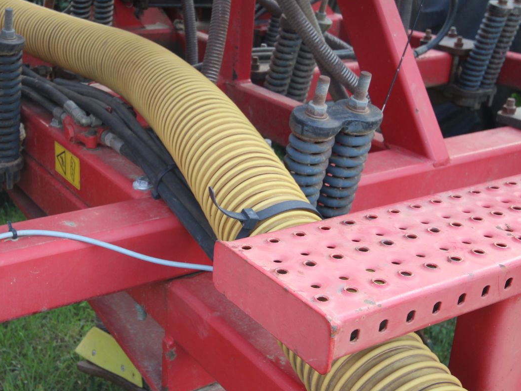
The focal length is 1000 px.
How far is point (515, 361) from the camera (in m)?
1.434
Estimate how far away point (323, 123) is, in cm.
160.3
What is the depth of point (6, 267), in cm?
156.4
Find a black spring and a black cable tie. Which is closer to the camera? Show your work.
Black spring: pixel (6, 102), depth ≈ 202.4 cm
Black cable tie: pixel (259, 215), depth ≈ 144.2 cm
Compare the depths: 144.2 < 202.4
Closer: black cable tie
